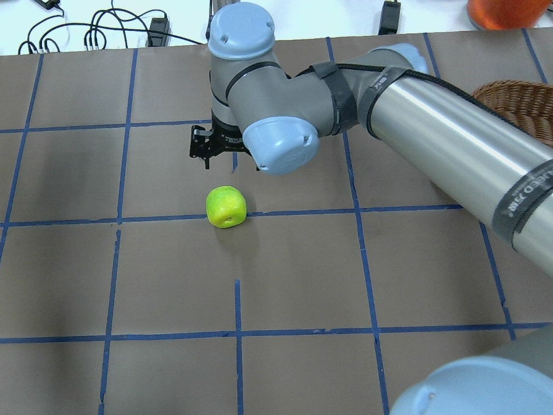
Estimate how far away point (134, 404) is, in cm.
74.5
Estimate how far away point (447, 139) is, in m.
0.38
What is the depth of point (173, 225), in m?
0.88
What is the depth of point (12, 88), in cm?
106.0
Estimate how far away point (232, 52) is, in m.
0.48
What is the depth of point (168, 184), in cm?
91.9
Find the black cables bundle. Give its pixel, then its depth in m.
(94, 31), 1.189 m
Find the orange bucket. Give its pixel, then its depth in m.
(499, 15), 1.088 m
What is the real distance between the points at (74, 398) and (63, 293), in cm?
19.6
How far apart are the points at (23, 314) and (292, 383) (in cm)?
52.0
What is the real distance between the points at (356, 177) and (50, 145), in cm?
68.4
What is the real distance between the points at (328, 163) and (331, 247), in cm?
19.1
